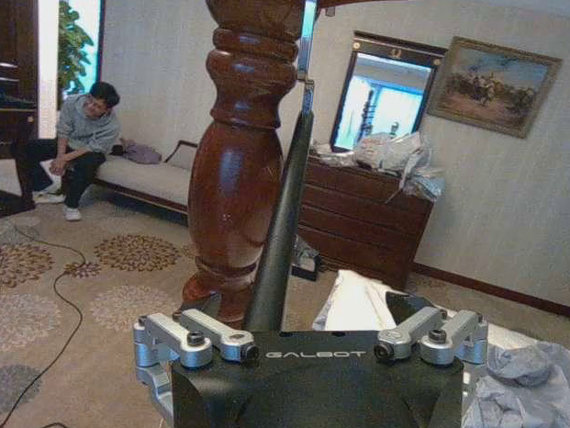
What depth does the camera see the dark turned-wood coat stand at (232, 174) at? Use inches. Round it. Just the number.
12
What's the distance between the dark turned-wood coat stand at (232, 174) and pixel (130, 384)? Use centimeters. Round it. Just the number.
158
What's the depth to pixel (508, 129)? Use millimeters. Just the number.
2943
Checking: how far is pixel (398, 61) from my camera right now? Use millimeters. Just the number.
2961
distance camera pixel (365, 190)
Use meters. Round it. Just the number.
2.83
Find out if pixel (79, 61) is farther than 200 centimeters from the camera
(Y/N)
Y
